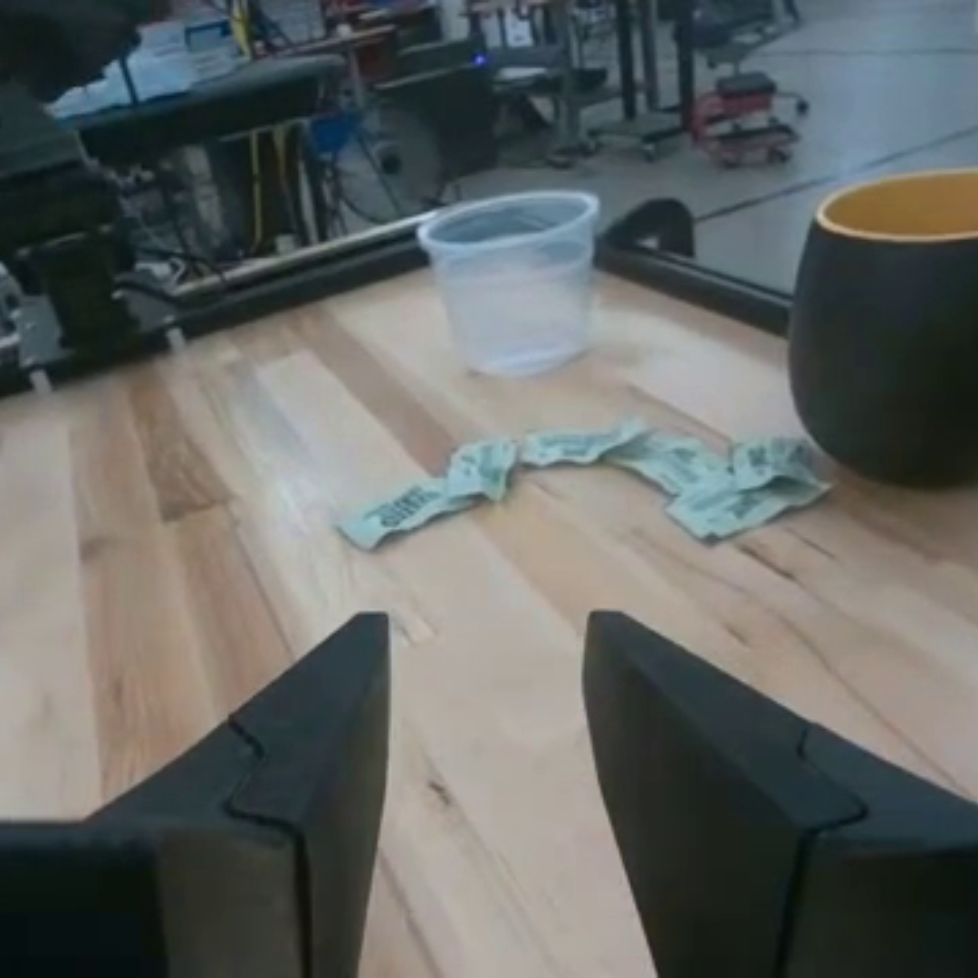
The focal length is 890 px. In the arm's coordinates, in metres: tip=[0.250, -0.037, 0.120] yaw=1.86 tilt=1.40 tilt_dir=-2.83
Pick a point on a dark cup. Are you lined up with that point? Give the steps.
Dark cup: at (941, 327)
Spot straight below the gripper: below the picture
Offset right in the picture ≈ 0.168 m
Offset up in the picture ≈ 0.207 m
Picture right, in the arm's axes = (cos(yaw), sin(yaw)) = (cos(1.86), sin(1.86)) = (-0.285, 0.958)
Picture up, in the arm's axes = (-sin(yaw), cos(yaw)) = (-0.958, -0.285)
Move = offset right * picture right + offset up * picture up = 0.168 * (-0.285, 0.958) + 0.207 * (-0.958, -0.285) = (-0.246, 0.102) m
New position = tip + move = (0.250, -0.037) + (-0.246, 0.102) = (0.004, 0.065) m
Length of the move = sqrt((-0.246)^2 + 0.102^2) = 0.266 m
Lined up (within 0.02 m)? 0.266 >= 0.02, so no
